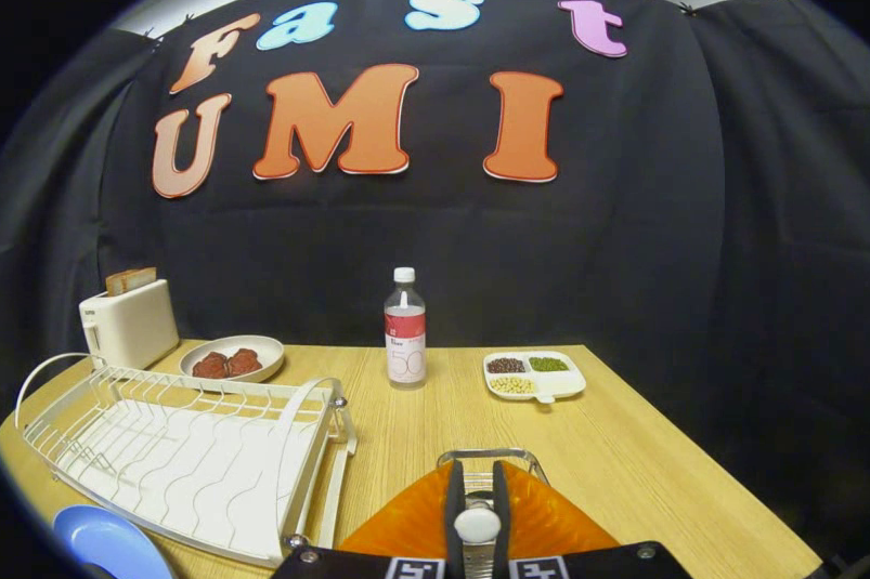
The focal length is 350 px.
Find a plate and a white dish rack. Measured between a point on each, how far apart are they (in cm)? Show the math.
Plate: pixel (554, 382), depth ≈ 49.6 cm
White dish rack: pixel (192, 452), depth ≈ 26.7 cm
Difference in the image plane ≈ 42.7 cm
Depth difference = 49.6 - 26.7 = 22.9 cm
Total distance = sqrt(difference in the image plane^2 + depth difference^2) = sqrt(42.7^2 + 22.9^2) = 48.5 cm
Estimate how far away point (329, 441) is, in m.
0.35
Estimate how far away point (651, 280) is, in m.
0.72
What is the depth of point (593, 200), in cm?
69.4
